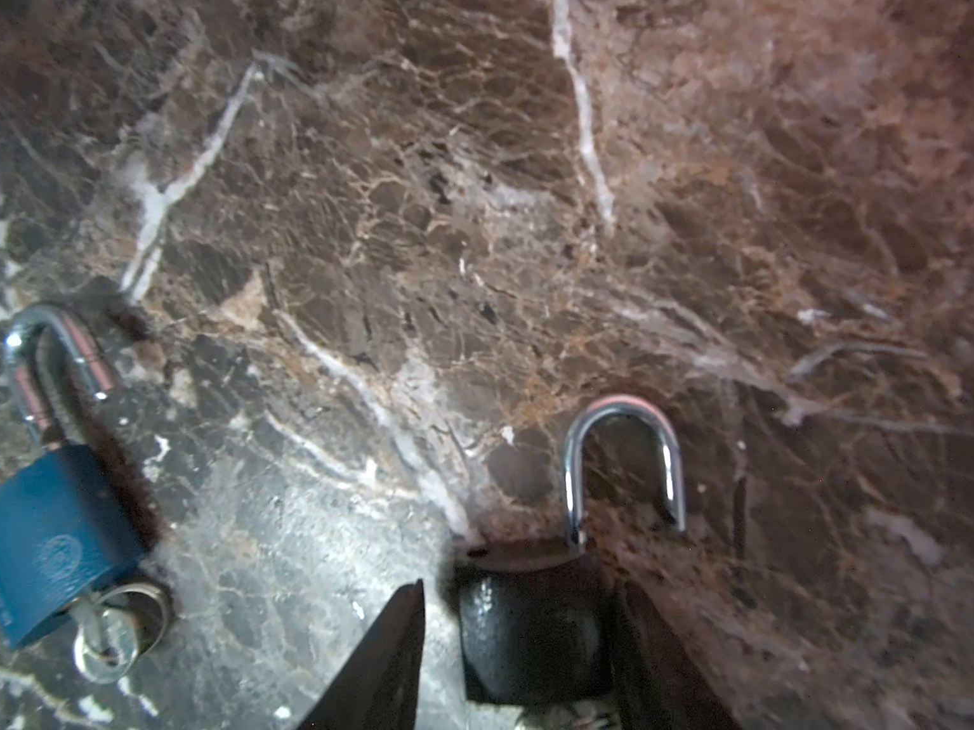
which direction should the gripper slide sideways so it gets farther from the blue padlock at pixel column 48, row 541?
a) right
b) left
a
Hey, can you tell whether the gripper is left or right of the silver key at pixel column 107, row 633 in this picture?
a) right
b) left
a
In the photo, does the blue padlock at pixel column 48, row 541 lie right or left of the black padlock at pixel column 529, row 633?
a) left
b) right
a
